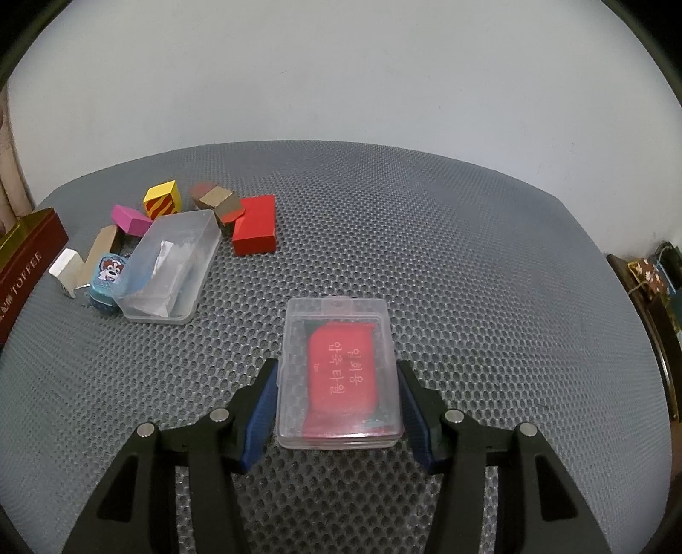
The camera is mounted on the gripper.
From the look of it, the spot at pixel x=238, y=372 is 150 mm from the camera.
Seen from the camera, the spot at pixel x=249, y=363 lies at a depth of 155 mm.
Comparing the spot at pixel x=330, y=275 and the spot at pixel x=184, y=349, the smaller distance from the camera belongs to the spot at pixel x=184, y=349.
Looking through the camera, the spot at pixel x=233, y=305 is about 181 mm away.
Straight-line distance, the spot at pixel x=184, y=349 to the spot at pixel x=407, y=285: 173 mm.
In this image, the depth of the spot at pixel x=407, y=285 is roughly 203 mm.
